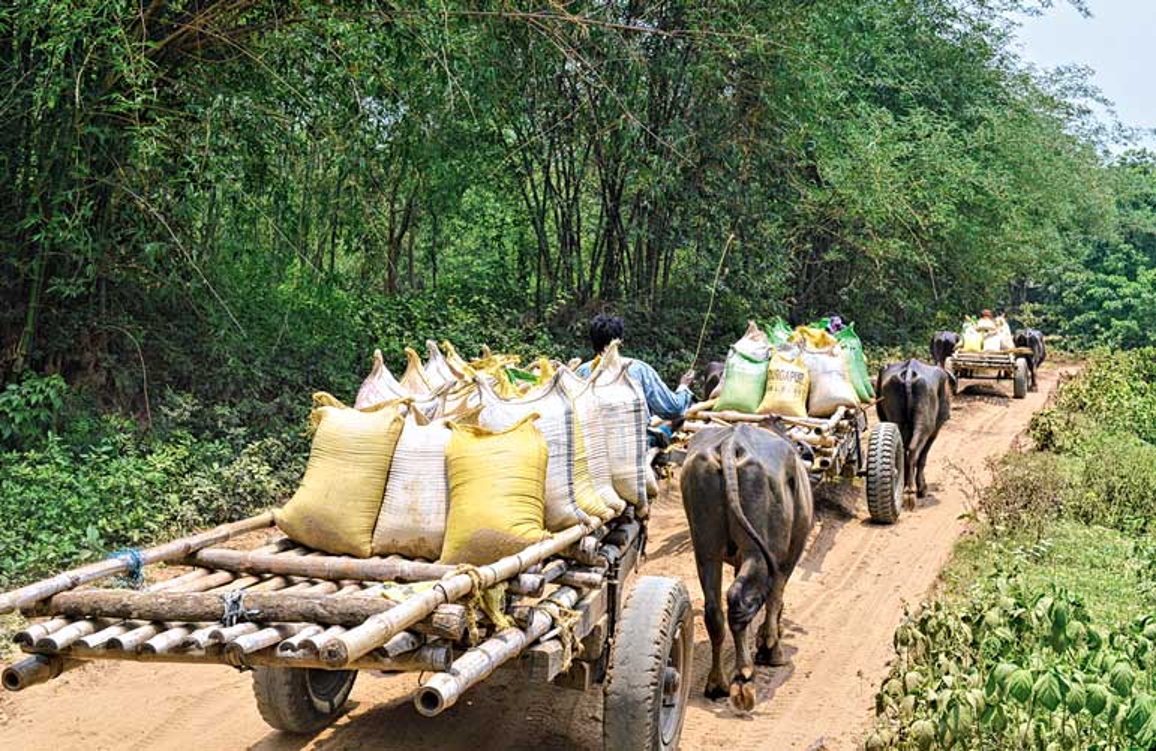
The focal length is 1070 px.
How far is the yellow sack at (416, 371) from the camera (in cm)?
564.5
